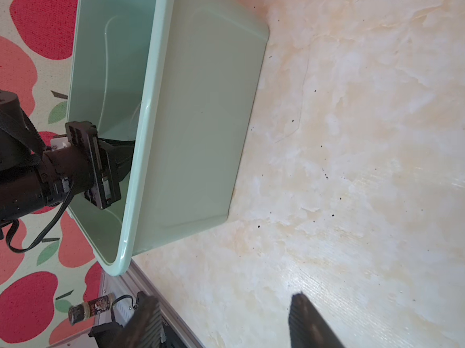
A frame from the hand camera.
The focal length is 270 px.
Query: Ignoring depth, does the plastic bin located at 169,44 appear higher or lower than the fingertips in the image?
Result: higher
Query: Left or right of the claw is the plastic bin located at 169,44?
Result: left
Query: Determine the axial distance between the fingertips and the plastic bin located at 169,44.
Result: 22.5 centimetres
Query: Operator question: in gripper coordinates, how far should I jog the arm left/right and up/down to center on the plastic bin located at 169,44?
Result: left by 5.0 centimetres and up by 5.9 centimetres
